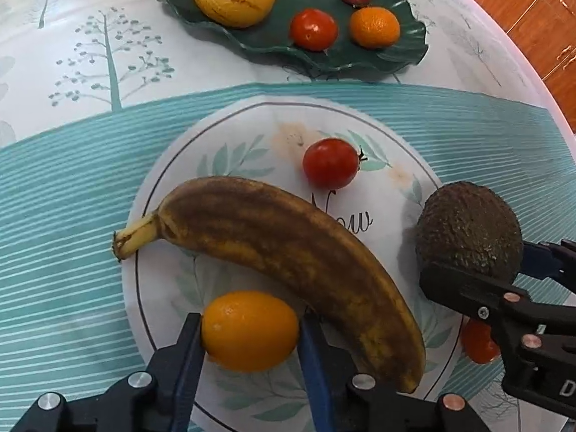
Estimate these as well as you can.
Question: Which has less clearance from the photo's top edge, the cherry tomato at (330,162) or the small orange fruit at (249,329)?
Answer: the cherry tomato

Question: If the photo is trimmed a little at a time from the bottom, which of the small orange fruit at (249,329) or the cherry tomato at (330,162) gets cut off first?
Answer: the small orange fruit

